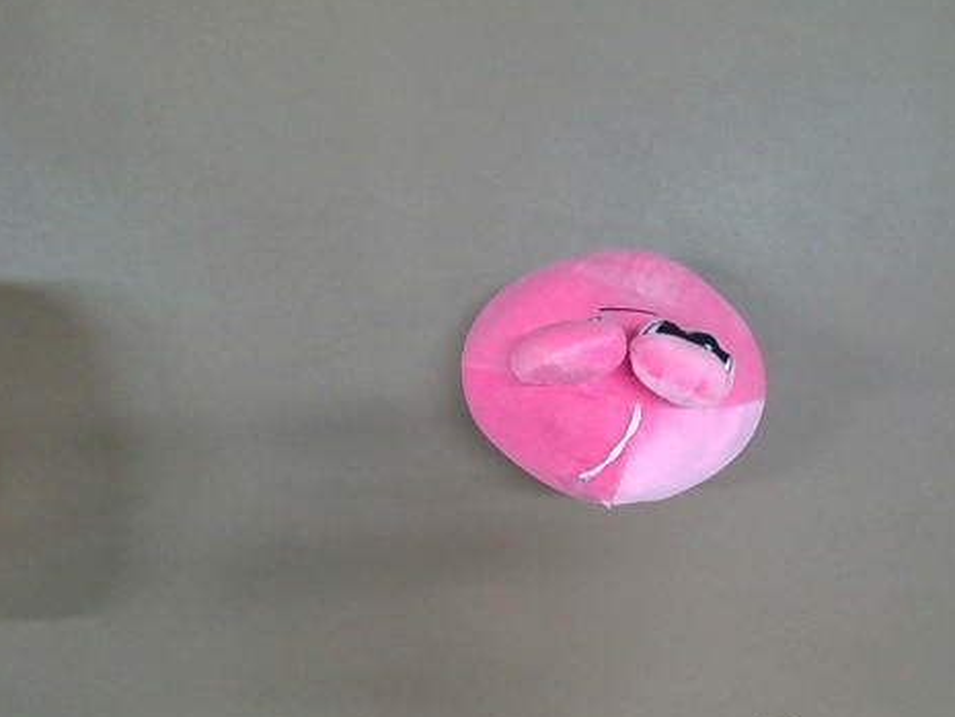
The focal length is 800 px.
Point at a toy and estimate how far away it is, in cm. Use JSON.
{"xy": [615, 376], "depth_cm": 42.4}
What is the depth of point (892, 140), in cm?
53.6
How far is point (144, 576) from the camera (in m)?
0.604
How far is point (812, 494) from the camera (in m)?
0.587
